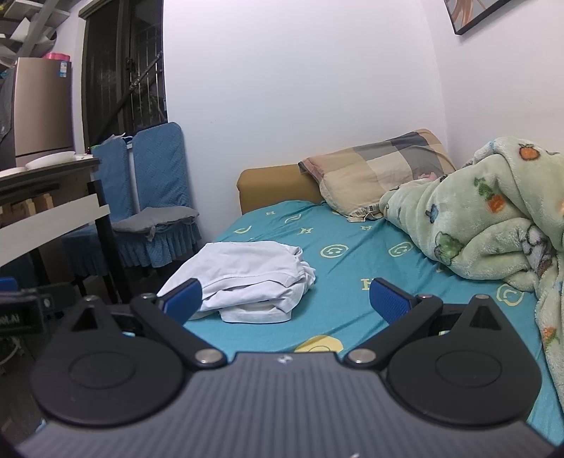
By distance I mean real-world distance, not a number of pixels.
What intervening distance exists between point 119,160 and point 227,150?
2.508 ft

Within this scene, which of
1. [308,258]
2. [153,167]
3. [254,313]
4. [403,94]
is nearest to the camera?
[254,313]

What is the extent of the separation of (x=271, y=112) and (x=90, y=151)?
4.609 ft

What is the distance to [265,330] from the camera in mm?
400

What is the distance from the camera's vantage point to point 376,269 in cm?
57.1

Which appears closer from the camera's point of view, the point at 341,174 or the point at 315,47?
the point at 341,174

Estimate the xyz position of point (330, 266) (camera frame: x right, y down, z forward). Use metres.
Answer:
(0.103, 0.118, 0.606)

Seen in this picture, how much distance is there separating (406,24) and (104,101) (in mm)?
2153

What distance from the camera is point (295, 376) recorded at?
0.05 m

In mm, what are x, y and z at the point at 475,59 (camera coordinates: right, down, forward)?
(799, -666, 739)

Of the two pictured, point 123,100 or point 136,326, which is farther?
point 123,100

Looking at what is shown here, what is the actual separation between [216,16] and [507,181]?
162.2 centimetres

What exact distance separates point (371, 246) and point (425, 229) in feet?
0.57

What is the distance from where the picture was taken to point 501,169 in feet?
1.29

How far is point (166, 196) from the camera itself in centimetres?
143.1

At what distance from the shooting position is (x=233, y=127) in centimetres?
134.6

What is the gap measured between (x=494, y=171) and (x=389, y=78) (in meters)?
0.98

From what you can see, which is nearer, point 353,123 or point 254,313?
point 254,313

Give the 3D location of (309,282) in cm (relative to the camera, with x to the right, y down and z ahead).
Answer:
(4.5, 12.8, 49.7)

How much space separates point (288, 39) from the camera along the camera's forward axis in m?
1.18

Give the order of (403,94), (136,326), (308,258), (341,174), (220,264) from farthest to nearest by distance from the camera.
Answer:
(403,94) > (341,174) > (308,258) > (220,264) > (136,326)

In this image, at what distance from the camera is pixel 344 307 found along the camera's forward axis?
44.1 centimetres

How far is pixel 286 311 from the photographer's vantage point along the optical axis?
0.41 m
